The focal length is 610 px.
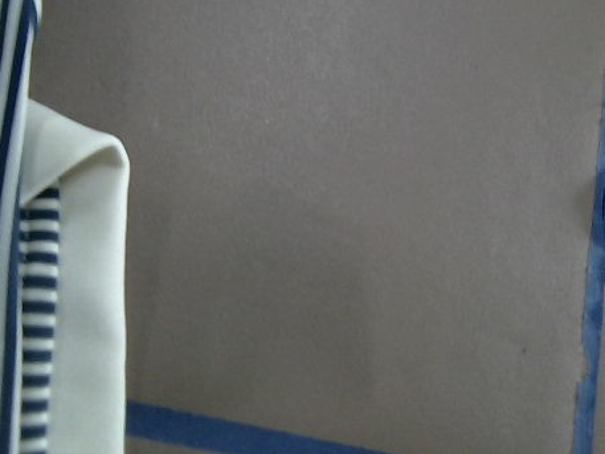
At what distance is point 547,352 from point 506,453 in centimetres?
4.3

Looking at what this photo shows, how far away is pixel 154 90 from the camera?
0.20m

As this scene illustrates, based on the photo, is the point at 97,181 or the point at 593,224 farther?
the point at 593,224

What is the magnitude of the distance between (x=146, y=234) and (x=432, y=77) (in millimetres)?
132

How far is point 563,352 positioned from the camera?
25.0cm

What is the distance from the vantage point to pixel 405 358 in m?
0.22

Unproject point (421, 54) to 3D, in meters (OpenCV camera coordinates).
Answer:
(0.049, -0.071, 0.248)

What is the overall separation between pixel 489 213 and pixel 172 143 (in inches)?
5.07

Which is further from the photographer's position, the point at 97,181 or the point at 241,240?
the point at 241,240

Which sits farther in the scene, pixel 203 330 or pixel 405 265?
pixel 405 265

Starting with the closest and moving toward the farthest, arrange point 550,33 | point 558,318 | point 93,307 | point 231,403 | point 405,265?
1. point 93,307
2. point 231,403
3. point 405,265
4. point 558,318
5. point 550,33

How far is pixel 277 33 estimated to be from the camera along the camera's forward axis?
22.4 cm

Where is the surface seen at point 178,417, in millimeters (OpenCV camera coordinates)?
(-38, 58, 189)

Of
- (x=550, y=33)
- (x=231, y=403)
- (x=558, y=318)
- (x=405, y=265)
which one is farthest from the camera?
(x=550, y=33)

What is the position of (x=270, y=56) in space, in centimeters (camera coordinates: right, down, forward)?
(-1.2, -6.2, 22.2)

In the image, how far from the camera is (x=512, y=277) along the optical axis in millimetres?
247

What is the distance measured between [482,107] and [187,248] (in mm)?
139

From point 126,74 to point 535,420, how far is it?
19.8cm

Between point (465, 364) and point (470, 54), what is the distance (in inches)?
5.06

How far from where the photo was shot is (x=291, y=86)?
22.3 centimetres

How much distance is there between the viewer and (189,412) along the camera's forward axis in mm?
191

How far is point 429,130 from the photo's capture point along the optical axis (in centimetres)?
24.3

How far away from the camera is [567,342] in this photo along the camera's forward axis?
0.826 ft
